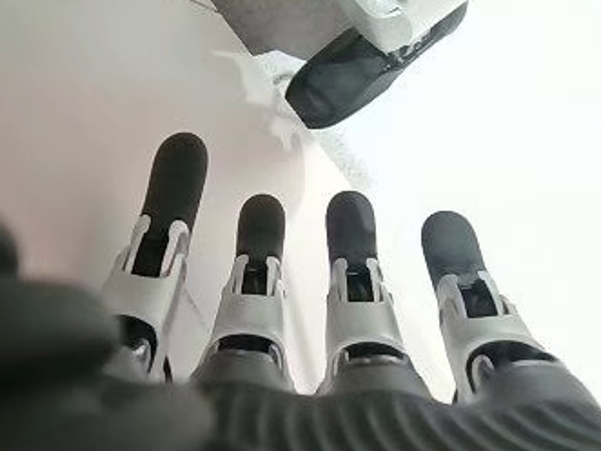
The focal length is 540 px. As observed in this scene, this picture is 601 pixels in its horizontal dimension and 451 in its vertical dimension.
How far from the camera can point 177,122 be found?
0.777ft

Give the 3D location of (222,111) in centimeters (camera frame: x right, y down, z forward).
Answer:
(-4.5, -6.6, 30.9)

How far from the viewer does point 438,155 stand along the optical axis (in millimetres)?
542

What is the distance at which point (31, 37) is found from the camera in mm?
163

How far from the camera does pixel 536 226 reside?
1.799ft

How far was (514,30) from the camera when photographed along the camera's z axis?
1.674 ft

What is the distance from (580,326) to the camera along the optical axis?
566mm

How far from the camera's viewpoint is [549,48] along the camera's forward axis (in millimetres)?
512

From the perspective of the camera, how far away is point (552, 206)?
0.543 metres

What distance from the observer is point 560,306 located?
0.563 metres

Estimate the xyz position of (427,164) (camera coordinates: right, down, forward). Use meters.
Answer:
(0.125, -0.061, 0.545)

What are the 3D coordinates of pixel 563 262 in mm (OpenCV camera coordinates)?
(257, 36, 554)
